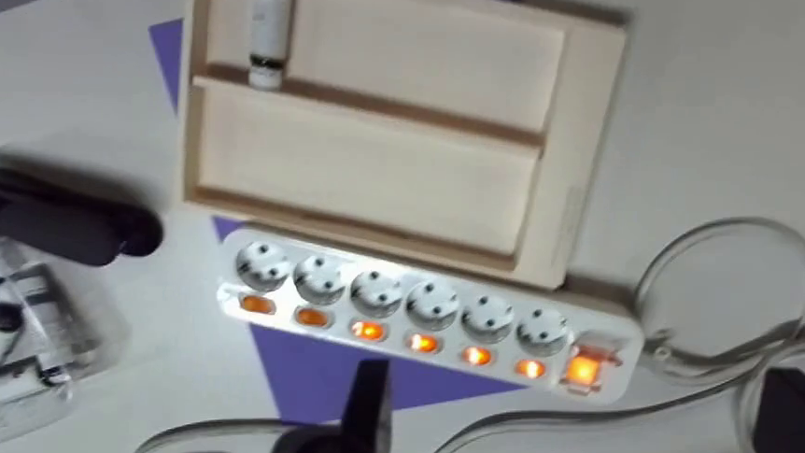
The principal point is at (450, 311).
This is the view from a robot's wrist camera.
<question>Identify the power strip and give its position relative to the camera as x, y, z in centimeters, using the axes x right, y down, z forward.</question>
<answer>[7.8, 2.3, 52.4]</answer>
